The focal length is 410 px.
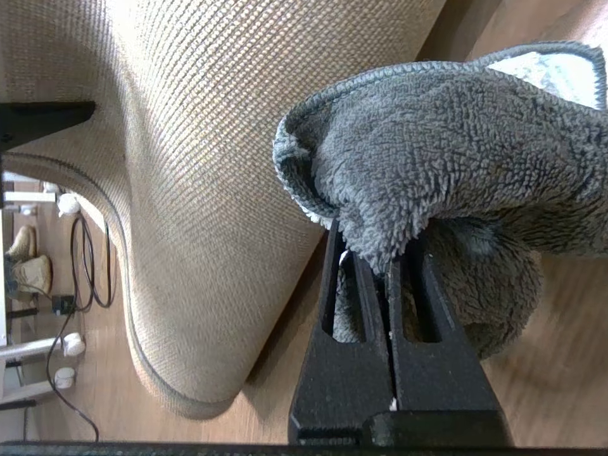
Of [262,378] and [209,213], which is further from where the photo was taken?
[262,378]

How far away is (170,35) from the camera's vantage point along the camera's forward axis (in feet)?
0.650

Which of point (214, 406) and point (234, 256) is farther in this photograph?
point (214, 406)

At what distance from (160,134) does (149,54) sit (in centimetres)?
4.2

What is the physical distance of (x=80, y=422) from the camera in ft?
3.710

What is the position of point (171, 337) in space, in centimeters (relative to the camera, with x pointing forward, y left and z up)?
(33.0, 10.4, -8.5)

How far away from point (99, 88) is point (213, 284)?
6.34 inches

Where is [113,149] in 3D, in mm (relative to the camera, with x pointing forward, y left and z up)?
(333, 149, 62)

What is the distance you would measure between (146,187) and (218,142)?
3.14 inches

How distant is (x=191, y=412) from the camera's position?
381mm

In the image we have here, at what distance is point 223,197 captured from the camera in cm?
23.8

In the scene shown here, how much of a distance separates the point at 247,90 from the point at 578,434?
24.1cm

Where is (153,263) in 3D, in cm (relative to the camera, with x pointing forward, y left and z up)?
(30.3, 10.7, -2.5)

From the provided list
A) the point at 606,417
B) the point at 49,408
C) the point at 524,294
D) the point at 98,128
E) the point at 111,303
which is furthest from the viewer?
the point at 49,408

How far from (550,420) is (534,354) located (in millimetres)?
35

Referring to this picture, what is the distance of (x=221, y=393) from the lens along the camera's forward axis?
1.212 feet

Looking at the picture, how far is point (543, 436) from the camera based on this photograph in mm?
210

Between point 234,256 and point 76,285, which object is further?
point 76,285

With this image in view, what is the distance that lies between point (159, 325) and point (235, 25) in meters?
0.235

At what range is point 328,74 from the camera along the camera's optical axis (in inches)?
7.72

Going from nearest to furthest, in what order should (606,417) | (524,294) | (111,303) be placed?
(524,294), (606,417), (111,303)

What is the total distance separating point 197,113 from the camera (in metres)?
0.213

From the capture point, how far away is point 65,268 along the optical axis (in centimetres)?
130.6
